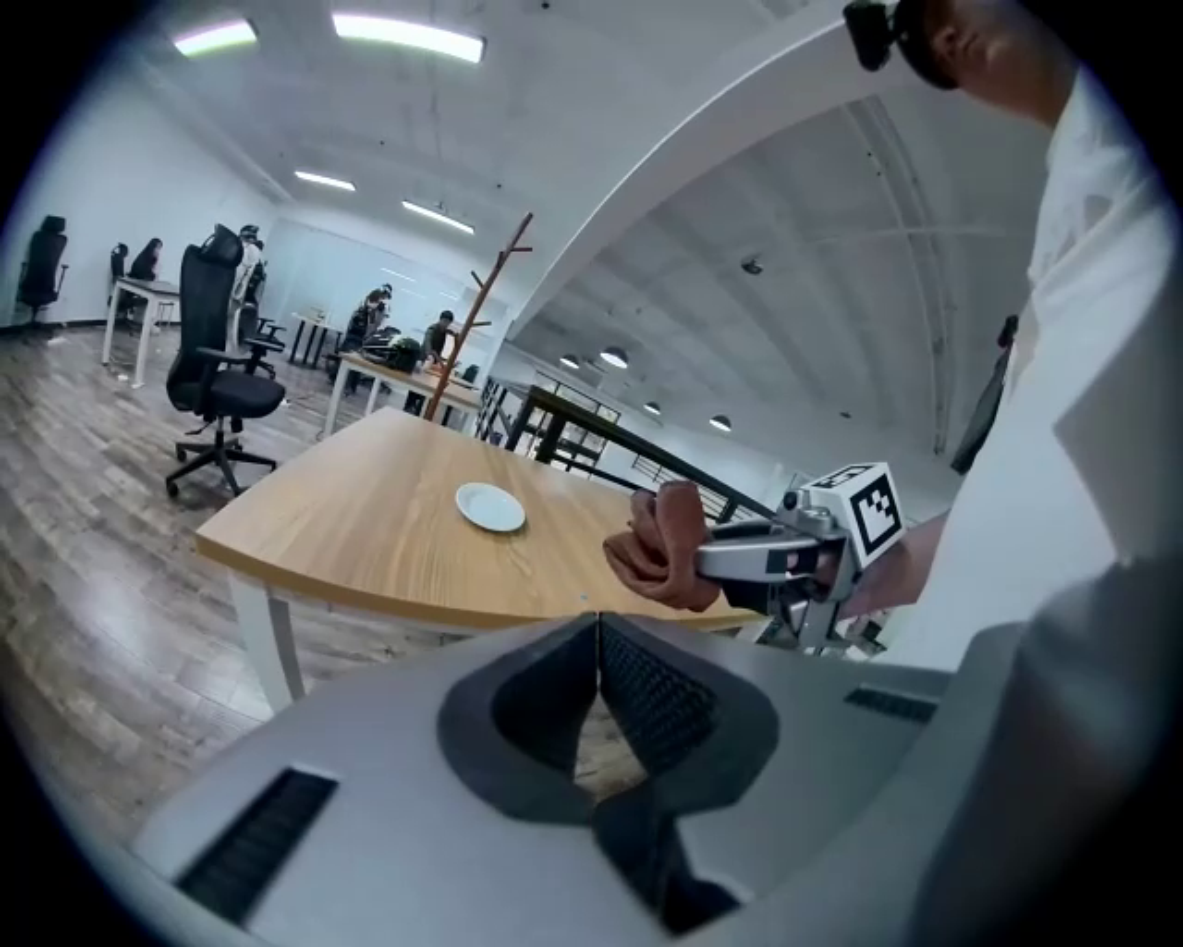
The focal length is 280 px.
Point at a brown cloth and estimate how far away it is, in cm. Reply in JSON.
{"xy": [651, 557], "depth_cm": 18.7}
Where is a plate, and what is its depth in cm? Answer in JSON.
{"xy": [487, 504], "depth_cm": 49.1}
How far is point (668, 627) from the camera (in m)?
0.094
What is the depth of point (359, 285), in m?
3.280
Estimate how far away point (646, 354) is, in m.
5.461
